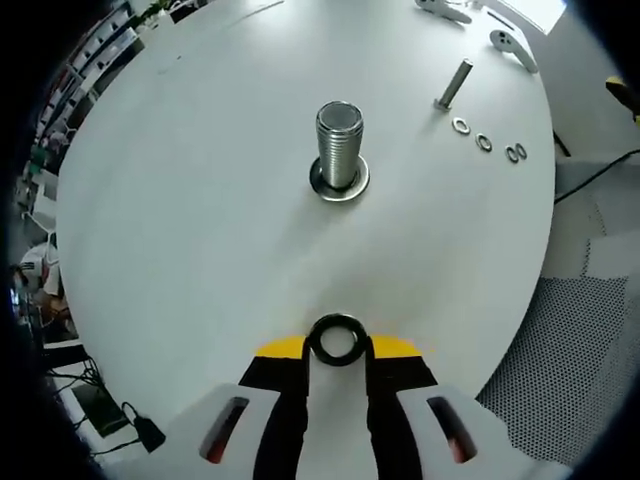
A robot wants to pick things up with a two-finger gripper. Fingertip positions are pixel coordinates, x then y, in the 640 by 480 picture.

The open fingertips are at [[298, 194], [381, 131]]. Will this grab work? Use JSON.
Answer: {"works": true}

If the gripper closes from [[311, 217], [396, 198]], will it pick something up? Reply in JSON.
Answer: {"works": false, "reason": "misses"}

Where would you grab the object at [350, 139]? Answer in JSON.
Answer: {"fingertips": [[302, 162], [372, 151]]}

